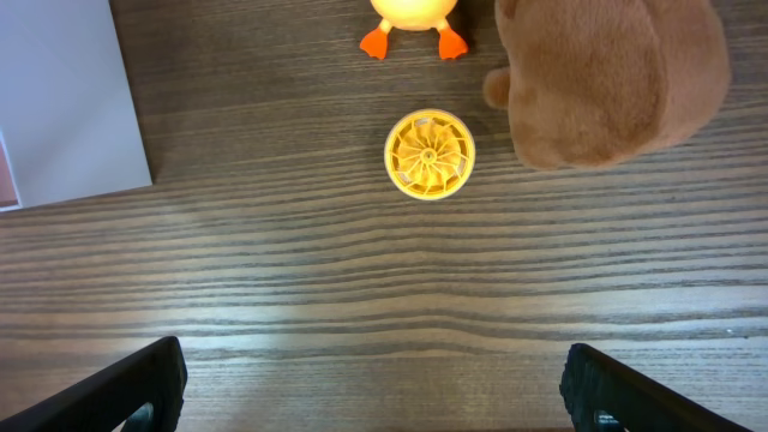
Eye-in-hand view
Which is safer from a crop that removes the top part of the photo, the yellow duck toy or the brown plush? Answer in JSON.
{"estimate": "the brown plush"}
Going from the top of the image toward the bottom, which do you get to later: the yellow duck toy or the brown plush? Answer in JSON.
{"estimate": "the brown plush"}
If the image's left-right axis were reversed, which side of the yellow duck toy would the brown plush be on: right or left? Answer in JSON.
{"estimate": "left"}
After turning the printed photo 360 degrees, which side of the brown plush is the yellow duck toy on, left or right? Answer in JSON.
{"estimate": "left"}
